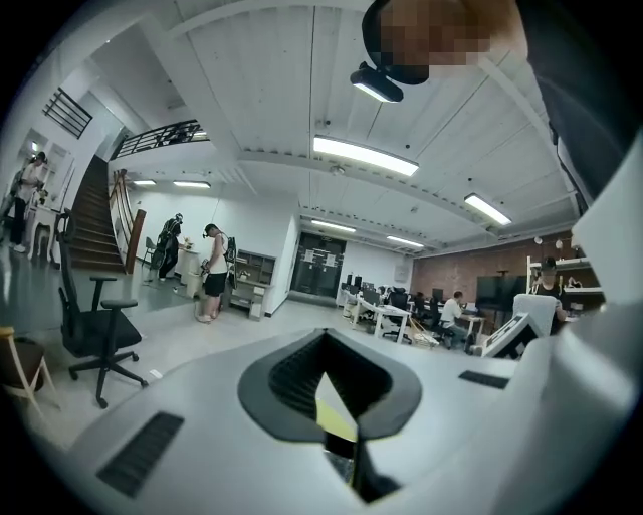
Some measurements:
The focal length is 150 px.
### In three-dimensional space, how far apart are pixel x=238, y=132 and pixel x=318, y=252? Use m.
Roughly 3.82 m in a straight line.

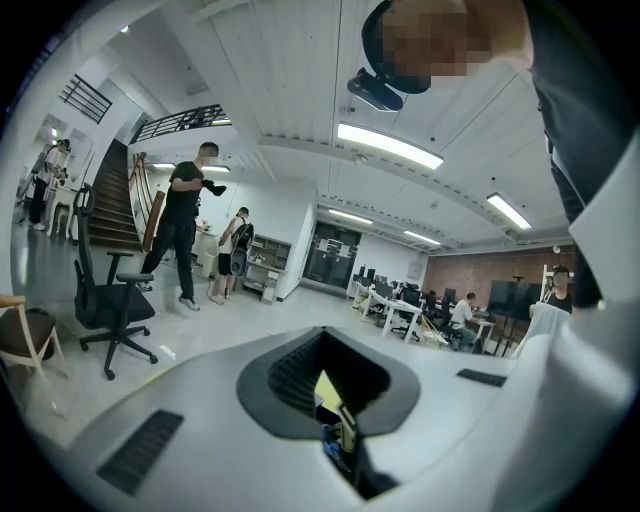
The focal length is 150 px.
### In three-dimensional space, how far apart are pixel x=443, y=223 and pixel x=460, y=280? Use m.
Roughly 1.94 m in a straight line.

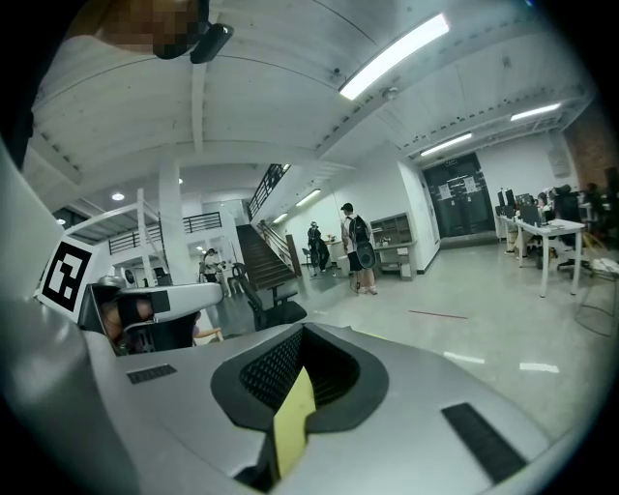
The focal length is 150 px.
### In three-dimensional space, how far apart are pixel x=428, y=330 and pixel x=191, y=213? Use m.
Roughly 7.57 m in a straight line.

